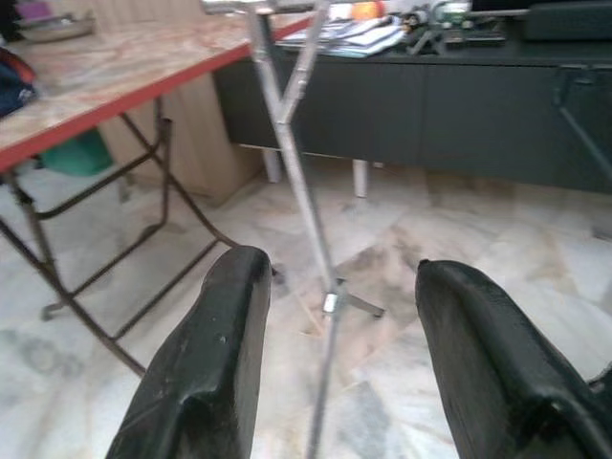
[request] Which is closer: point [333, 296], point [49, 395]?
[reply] Point [333, 296], I think.
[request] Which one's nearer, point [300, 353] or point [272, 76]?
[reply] Point [272, 76] is closer.
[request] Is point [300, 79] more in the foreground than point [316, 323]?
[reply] Yes
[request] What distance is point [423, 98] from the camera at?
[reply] I'd estimate 43.6 in.
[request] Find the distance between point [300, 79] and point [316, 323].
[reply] It comes to 29.9 in.
